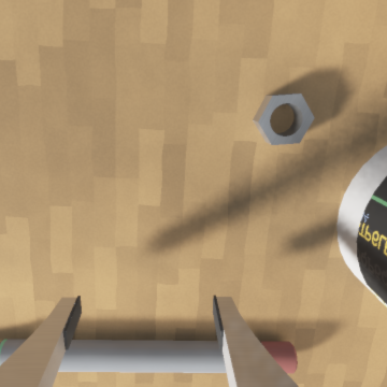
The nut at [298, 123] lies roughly 8.2 cm from the fingertips.
